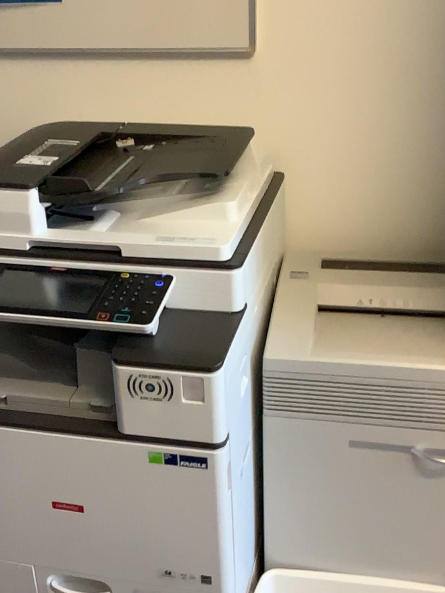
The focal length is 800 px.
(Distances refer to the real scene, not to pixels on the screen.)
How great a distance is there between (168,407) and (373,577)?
26.0 inches

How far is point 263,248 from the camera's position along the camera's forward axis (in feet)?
4.93

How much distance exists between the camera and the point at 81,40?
175 cm

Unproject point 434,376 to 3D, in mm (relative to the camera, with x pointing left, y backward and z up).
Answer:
(-371, -1433, -140)

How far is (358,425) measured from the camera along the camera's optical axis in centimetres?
152

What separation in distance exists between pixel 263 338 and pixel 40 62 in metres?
0.83

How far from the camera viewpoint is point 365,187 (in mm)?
1804

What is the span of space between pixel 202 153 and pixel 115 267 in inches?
18.0

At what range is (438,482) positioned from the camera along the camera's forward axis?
5.07 ft

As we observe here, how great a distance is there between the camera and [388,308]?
5.25ft

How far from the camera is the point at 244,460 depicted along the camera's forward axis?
1.60m

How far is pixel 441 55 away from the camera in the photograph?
1647 mm

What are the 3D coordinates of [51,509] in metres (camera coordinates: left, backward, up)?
(0.31, -1.47, -0.39)

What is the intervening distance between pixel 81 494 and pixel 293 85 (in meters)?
0.95

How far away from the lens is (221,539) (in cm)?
148

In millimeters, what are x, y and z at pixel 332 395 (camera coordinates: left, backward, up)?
(-201, -1501, -183)
